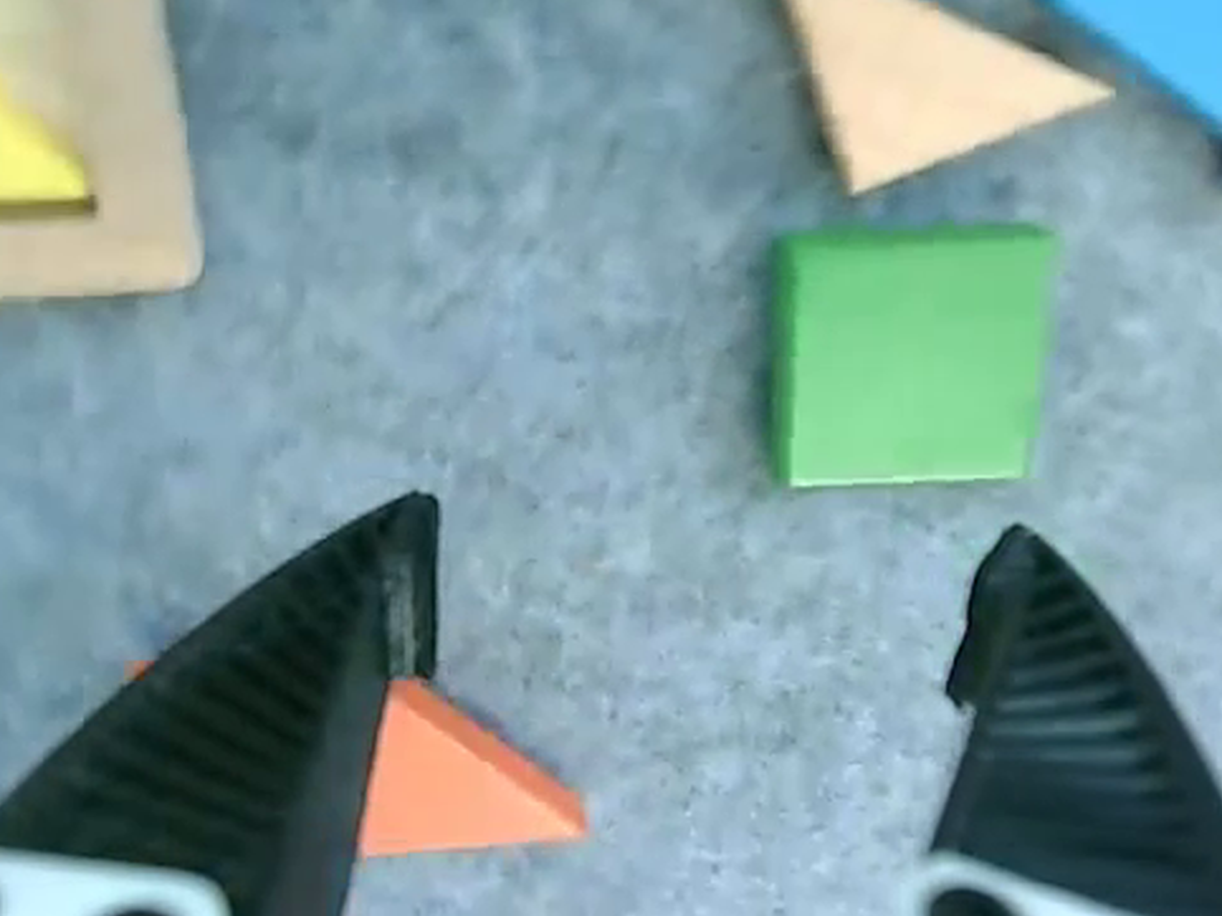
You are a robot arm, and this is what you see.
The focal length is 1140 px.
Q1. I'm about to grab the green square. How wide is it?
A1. 36 mm

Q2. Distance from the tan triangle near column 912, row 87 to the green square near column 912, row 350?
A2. 35 mm

